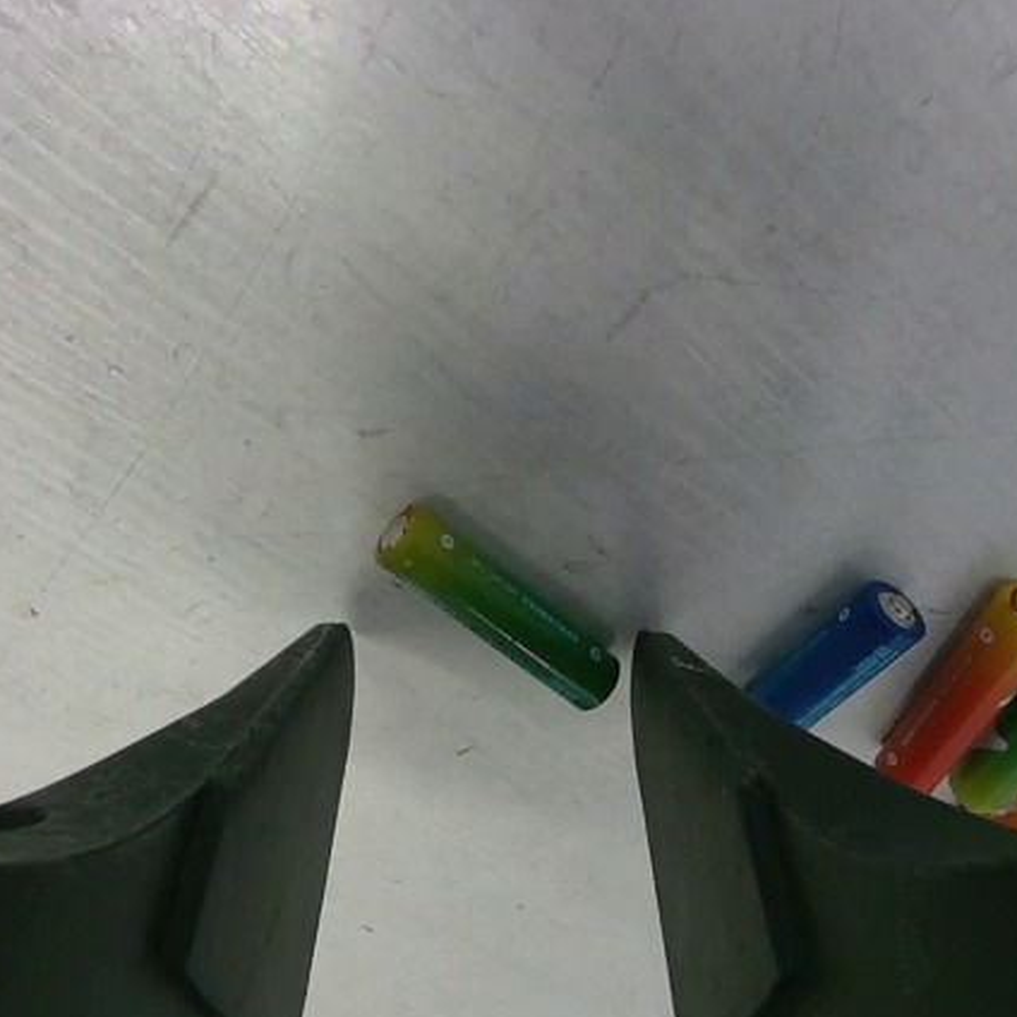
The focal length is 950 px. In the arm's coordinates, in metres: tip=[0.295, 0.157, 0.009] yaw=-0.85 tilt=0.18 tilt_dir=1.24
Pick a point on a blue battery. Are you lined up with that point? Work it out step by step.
Blue battery: at (876, 629)
Where the gripper would land: (490, 630)
Error right in the picture ≈ 0.056 m
Error up in the picture ≈ 0.015 m
Picture right, in the arm's axes = (cos(yaw), sin(yaw)) = (cos(-0.85), sin(-0.85)) = (0.660, -0.751)
Picture up, in the arm's axes = (-sin(yaw), cos(yaw)) = (0.751, 0.660)
Move = error right · picture right + error up · picture up = 0.056 · (0.660, -0.751) + 0.015 · (0.751, 0.660) = (0.048, -0.032) m
Goal = tip + move = (0.295, 0.157) + (0.048, -0.032) = (0.343, 0.125) m
Length of the move = √(0.048² + (-0.032)²) = 0.058 m
Lined up (within 0.02 m)? 0.058 ≥ 0.02, so no
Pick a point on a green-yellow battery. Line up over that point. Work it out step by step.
Green-yellow battery: at (432, 557)
Where the gripper would land: (490, 630)
Error right in the picture ≈ -0.008 m
Error up in the picture ≈ 0.021 m
Picture right, in the arm's axes = (cos(yaw), sin(yaw)) = (cos(-0.85), sin(-0.85)) = (0.660, -0.751)
Picture up, in the arm's axes = (-sin(yaw), cos(yaw)) = (0.751, 0.660)
Move = error right · picture right + error up · picture up = -0.008 · (0.660, -0.751) + 0.021 · (0.751, 0.660) = (0.010, 0.020) m
Goal = tip + move = (0.295, 0.157) + (0.010, 0.020) = (0.305, 0.177) m
Length of the move = √(0.010² + 0.020²) = 0.022 m
Lined up already (within 0.02 m)? 0.022 ≥ 0.02, so no
